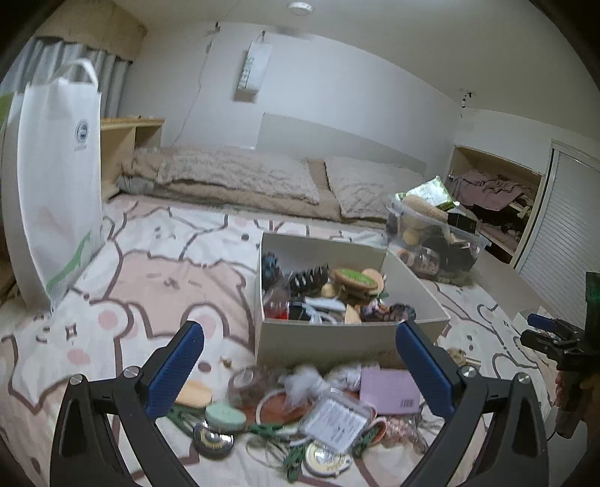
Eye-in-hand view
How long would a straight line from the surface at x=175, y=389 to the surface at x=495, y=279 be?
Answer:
1.204 m
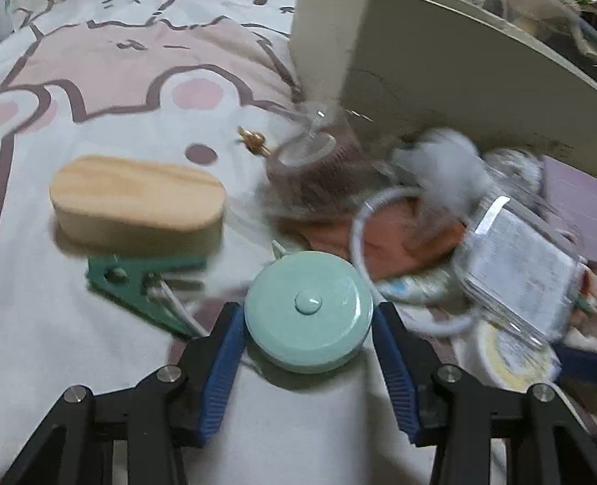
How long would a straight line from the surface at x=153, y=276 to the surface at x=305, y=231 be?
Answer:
0.074 m
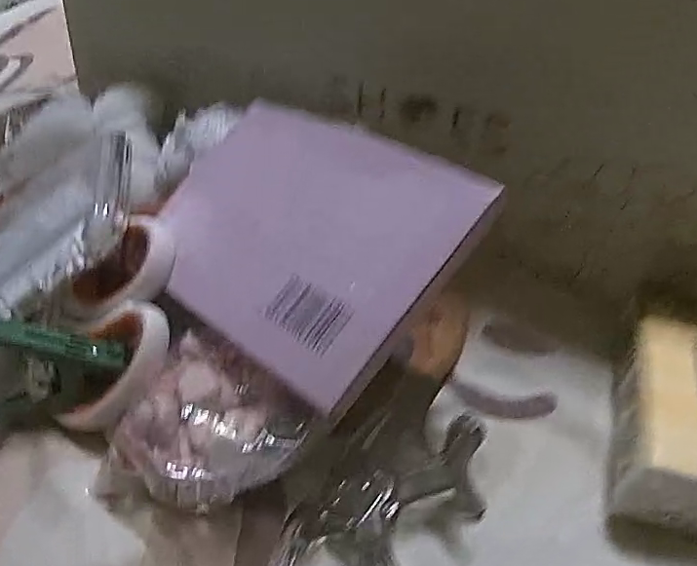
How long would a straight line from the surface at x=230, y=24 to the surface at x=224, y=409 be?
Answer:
0.149 m
